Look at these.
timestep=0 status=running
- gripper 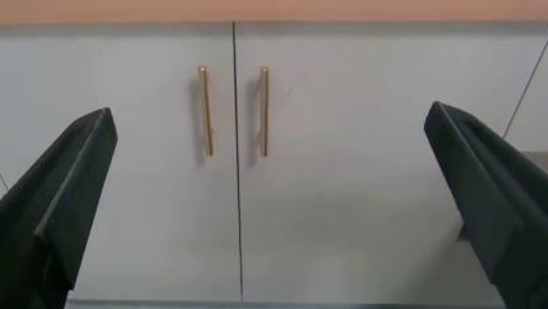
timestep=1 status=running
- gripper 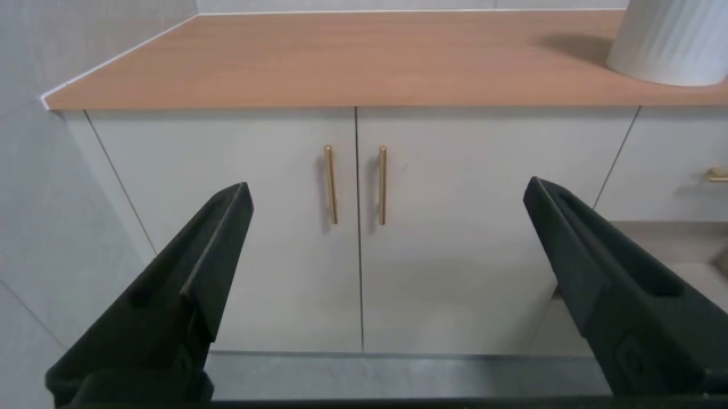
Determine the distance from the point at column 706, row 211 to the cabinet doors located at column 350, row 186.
63.4 cm

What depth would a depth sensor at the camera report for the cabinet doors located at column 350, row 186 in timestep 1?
61.7 cm

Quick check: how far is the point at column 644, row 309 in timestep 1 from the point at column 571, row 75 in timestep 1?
62.1 cm

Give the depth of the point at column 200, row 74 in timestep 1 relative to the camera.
59.8 cm

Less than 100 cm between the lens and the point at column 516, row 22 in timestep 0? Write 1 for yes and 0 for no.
1

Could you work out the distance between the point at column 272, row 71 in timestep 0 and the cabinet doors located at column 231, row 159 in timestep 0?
17.0 cm

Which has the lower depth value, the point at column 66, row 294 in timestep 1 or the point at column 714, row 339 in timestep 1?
the point at column 714, row 339 in timestep 1

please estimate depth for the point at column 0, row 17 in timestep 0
49.0 cm

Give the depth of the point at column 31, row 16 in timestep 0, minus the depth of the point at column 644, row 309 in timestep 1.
41.7 cm

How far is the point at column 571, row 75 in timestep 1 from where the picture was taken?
57.6 cm

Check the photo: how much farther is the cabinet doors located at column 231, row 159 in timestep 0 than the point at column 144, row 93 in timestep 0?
8.8 cm

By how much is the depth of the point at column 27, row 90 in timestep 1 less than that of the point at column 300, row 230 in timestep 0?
29.5 cm

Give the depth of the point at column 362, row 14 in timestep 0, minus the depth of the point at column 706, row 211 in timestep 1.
-12.3 cm

